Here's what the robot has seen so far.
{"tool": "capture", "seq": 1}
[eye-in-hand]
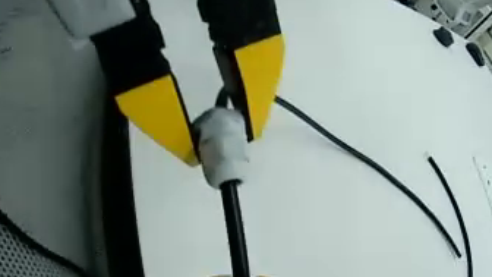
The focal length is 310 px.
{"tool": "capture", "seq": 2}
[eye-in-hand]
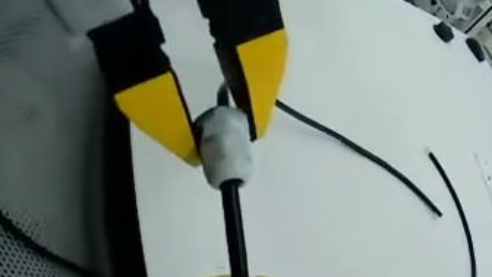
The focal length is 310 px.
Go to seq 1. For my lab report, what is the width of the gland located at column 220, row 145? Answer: 0.7 inches
